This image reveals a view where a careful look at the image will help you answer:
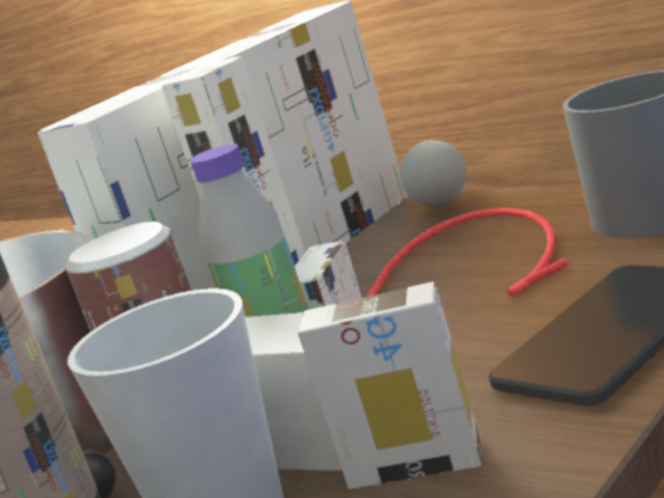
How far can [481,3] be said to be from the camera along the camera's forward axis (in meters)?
1.11

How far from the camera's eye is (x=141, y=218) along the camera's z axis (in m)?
0.69

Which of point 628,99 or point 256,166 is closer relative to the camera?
point 256,166

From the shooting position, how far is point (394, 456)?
50.0 centimetres

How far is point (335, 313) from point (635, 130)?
0.948ft

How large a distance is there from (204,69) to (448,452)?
1.053 ft

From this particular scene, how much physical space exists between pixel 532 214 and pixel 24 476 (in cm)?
46.6

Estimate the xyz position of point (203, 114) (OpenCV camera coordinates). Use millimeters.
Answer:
(-85, -89, 672)

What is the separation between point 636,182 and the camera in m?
0.69

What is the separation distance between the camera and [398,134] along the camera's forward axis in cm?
125.5

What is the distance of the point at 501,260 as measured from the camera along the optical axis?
2.416 feet

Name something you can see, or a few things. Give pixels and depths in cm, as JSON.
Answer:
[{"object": "box", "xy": [390, 387], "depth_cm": 48.8}, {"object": "ball", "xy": [432, 173], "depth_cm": 86.4}, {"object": "cup", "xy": [187, 421], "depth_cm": 44.8}]

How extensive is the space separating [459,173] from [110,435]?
0.48 m

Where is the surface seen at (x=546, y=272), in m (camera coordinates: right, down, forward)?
(0.140, 0.015, 0.685)

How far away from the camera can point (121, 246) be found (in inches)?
23.18

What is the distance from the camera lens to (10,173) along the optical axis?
5.975ft
